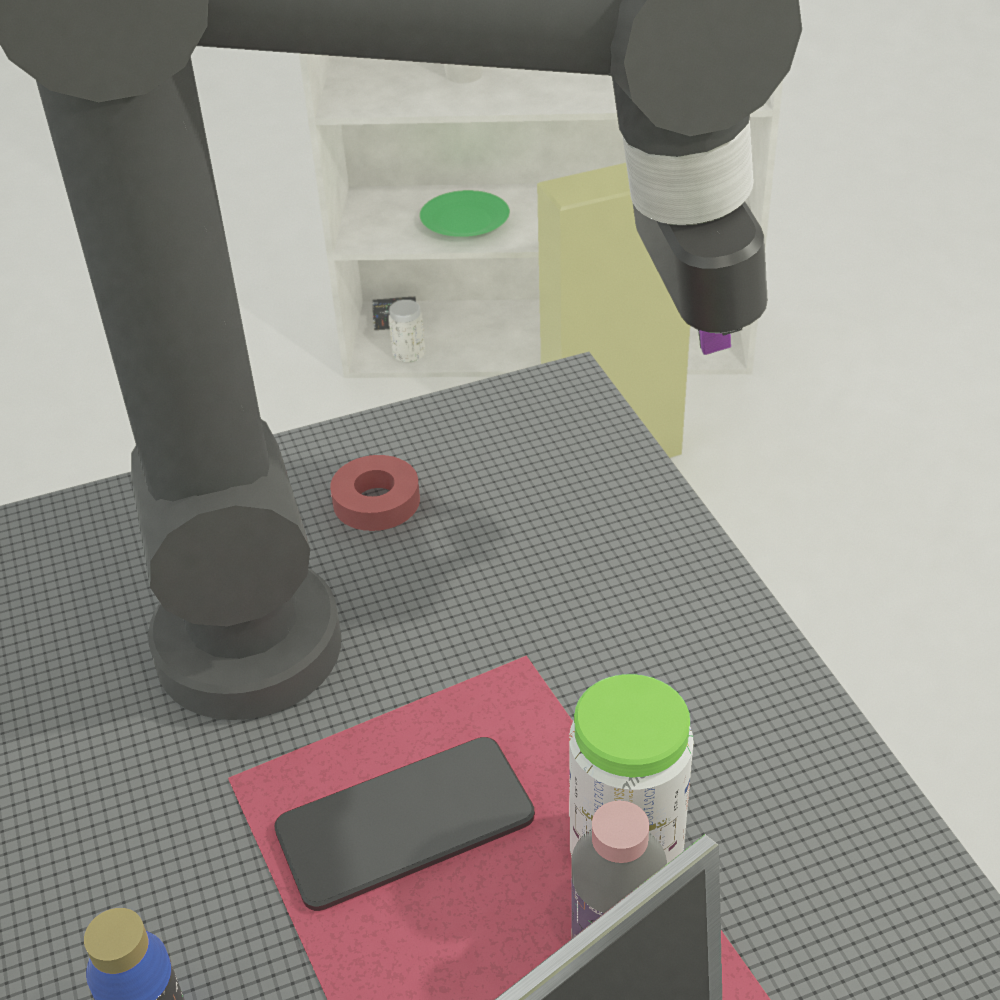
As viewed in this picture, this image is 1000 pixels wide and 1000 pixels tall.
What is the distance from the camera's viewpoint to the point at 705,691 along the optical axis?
0.95 metres

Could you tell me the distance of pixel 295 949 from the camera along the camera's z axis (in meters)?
0.81

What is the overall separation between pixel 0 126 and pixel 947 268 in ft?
7.59

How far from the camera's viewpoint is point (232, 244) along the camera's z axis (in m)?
3.03

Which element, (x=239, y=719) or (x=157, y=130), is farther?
(x=239, y=719)

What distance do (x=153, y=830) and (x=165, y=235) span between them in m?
0.38

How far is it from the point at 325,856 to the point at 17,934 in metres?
0.19

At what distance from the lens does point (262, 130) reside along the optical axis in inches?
134.86

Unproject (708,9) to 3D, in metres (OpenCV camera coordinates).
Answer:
(0.106, -0.249, 0.706)

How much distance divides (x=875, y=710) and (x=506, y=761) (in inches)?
48.88

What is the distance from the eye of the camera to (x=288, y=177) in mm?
3244

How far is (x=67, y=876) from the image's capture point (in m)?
0.85

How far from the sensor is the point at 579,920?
2.520ft

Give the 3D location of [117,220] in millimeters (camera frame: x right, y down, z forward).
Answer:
(-196, -144, 714)

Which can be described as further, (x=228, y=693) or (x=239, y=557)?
(x=228, y=693)

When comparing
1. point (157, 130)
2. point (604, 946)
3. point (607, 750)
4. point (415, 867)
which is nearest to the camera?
point (604, 946)

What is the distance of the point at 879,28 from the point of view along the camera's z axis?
373.7 centimetres
